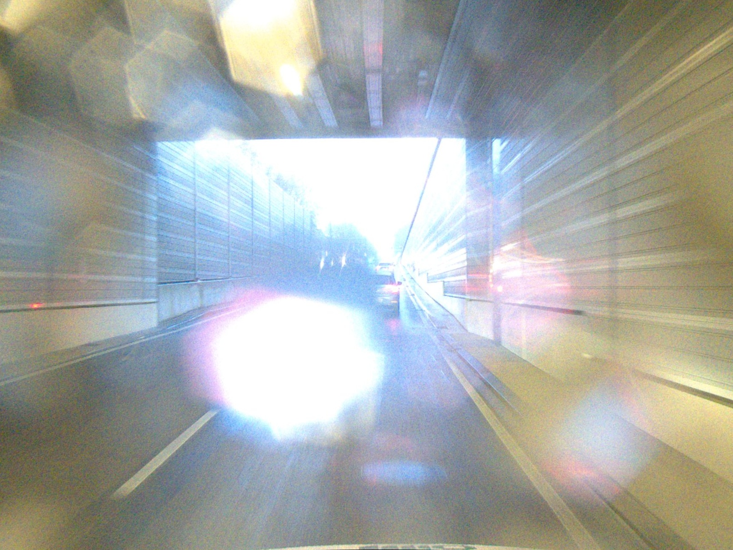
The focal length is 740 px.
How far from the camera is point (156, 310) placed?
1914 cm

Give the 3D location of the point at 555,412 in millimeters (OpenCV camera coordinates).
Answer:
(2092, 1449, 8168)

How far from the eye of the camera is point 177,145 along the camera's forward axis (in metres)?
22.3

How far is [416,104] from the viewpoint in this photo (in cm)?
1636

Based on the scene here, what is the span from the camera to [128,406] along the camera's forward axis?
27.4ft

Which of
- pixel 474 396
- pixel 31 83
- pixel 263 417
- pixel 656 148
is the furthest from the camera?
pixel 31 83

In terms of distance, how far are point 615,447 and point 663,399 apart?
73 cm

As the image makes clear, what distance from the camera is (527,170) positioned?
1280cm

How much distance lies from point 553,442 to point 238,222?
83.7 feet

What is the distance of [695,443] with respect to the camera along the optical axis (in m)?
6.07

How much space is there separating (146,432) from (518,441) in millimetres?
3481

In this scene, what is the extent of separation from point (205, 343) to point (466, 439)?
31.7ft

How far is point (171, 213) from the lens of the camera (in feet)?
71.4

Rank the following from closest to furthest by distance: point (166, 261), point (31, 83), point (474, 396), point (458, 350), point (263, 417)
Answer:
point (263, 417) < point (474, 396) < point (31, 83) < point (458, 350) < point (166, 261)

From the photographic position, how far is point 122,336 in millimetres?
16142

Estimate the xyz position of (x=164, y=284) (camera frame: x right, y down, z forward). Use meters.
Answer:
(-5.55, 0.25, 20.46)

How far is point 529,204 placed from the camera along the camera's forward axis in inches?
496

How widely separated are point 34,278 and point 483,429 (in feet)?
28.3

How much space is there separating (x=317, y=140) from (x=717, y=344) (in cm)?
1467

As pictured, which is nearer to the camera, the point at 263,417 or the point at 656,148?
the point at 656,148

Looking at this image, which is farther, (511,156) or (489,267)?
(489,267)

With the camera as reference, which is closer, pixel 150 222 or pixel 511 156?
pixel 511 156

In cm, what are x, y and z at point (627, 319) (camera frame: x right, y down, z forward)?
(272, 44, 764)
